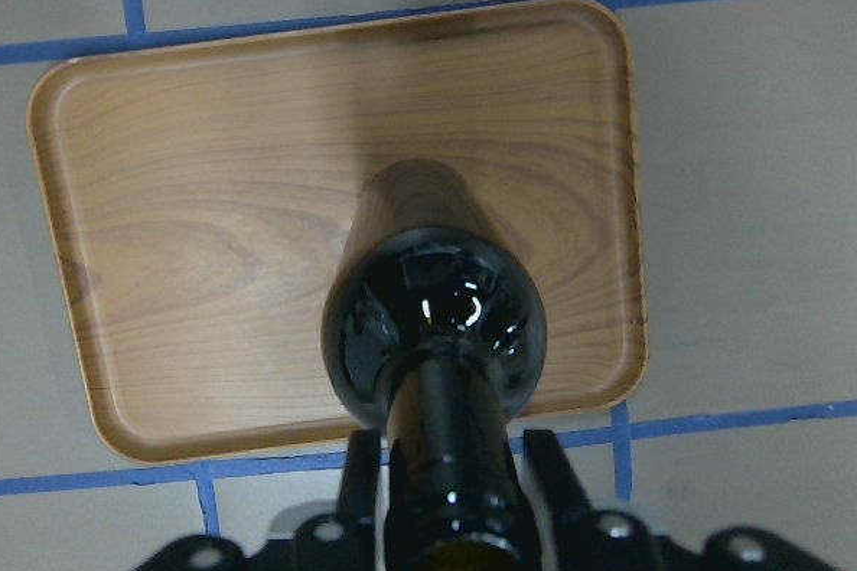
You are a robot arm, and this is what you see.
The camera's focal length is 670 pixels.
| the wooden tray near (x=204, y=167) forward distance from tips along the tool axis | 0.20 m |
| the wooden tray horizontal side vs hand | Left |
